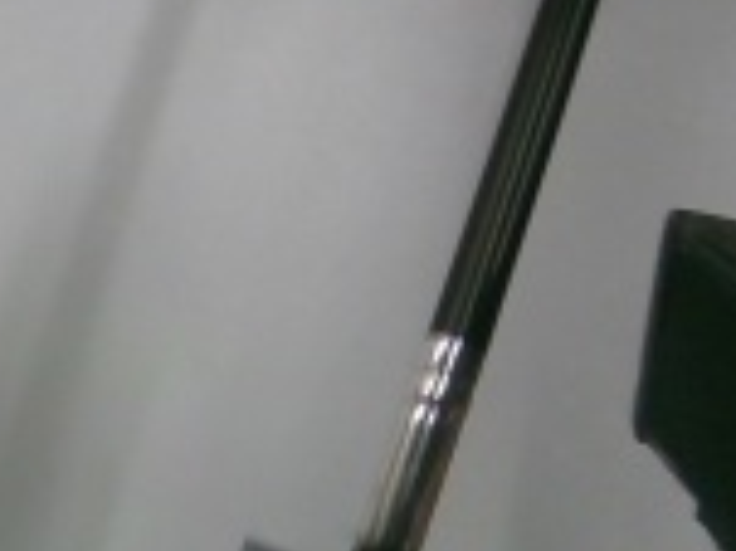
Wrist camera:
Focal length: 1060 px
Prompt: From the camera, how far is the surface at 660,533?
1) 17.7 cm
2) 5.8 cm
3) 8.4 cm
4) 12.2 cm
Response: 1

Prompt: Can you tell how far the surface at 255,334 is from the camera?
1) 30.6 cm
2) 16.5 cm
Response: 2

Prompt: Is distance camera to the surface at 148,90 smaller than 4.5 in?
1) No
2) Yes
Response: 1

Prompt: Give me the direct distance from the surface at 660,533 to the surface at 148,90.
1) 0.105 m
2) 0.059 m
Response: 1

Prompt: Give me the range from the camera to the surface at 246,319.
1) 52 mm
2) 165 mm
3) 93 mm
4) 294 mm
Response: 2

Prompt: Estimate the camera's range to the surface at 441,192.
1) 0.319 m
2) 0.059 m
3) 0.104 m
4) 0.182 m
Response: 4

